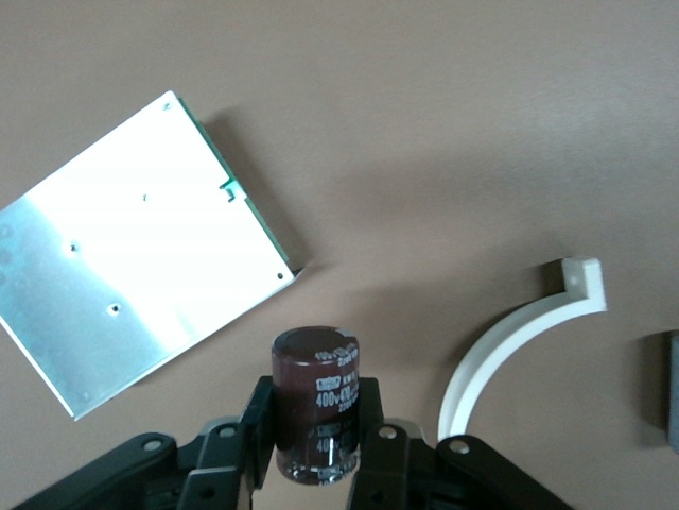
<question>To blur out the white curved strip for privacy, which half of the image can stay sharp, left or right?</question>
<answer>left</answer>
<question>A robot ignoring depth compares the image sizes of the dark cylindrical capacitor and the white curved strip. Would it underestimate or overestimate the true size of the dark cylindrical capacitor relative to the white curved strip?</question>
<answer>overestimate</answer>
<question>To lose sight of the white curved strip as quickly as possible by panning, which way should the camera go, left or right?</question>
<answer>left</answer>
